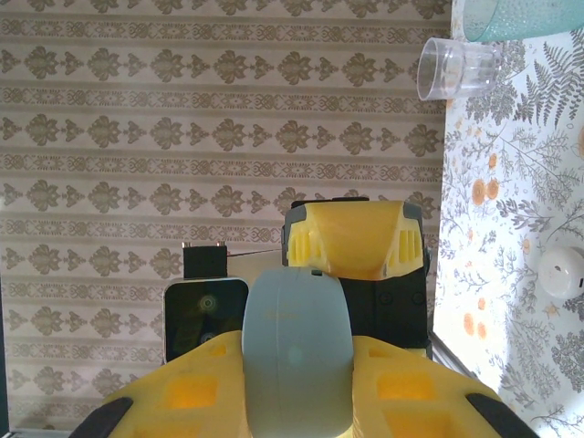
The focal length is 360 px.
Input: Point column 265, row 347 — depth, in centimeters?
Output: 8.2 centimeters
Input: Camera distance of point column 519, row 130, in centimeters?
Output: 43.1 centimeters
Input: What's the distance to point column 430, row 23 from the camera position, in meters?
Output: 0.731 meters
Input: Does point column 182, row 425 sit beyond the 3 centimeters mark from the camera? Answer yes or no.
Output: yes
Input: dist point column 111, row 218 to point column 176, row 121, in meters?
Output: 0.257 meters
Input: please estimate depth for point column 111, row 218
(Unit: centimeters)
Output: 78.2 centimeters
